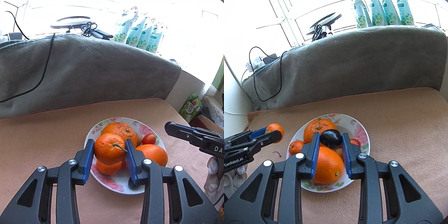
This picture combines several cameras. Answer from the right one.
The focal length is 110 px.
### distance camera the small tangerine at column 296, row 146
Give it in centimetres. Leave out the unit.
19.5

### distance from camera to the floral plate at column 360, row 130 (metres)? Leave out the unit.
0.203

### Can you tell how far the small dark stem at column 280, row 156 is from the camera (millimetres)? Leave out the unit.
248

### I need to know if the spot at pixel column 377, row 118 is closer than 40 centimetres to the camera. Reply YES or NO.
YES

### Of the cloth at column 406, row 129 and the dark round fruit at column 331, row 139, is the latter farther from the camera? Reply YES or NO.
NO

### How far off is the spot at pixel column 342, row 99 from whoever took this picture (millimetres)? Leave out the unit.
314

